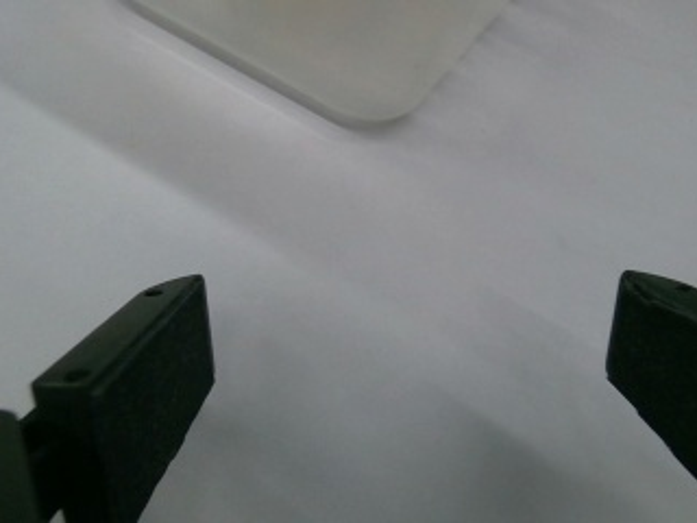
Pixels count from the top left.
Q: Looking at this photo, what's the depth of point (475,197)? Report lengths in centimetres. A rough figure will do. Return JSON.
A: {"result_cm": 17}
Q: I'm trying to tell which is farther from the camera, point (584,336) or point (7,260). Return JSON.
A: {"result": "point (584,336)"}
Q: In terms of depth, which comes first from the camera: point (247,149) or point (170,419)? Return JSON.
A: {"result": "point (170,419)"}
